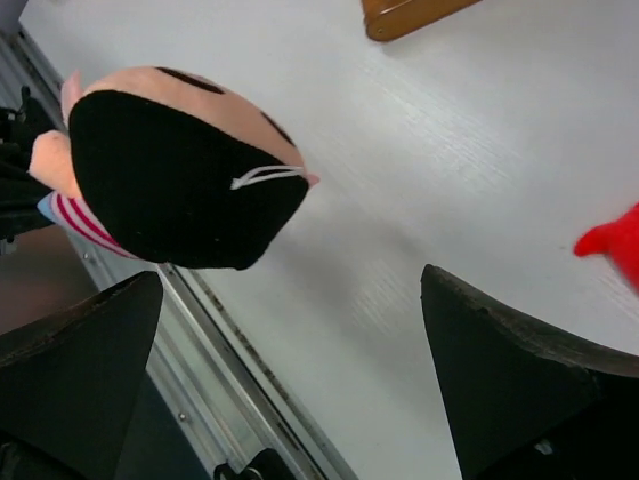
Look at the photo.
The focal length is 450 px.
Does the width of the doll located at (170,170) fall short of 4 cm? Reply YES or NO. NO.
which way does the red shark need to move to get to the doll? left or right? Left.
